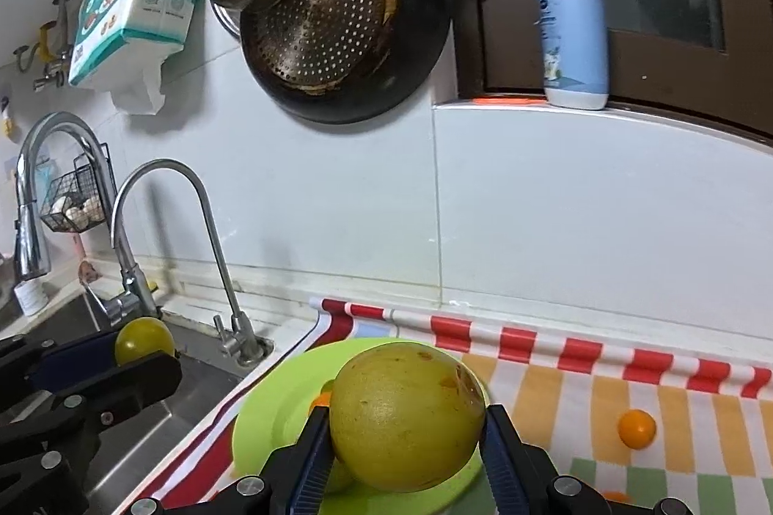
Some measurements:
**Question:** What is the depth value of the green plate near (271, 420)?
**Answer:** In this image, the depth of the green plate near (271, 420) is roughly 31.1 centimeters.

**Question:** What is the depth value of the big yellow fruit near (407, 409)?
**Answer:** In this image, the depth of the big yellow fruit near (407, 409) is roughly 10.0 centimeters.

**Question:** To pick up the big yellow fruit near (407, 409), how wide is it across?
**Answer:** To grasp the big yellow fruit near (407, 409), the gripper must open about 4.6 centimeters.

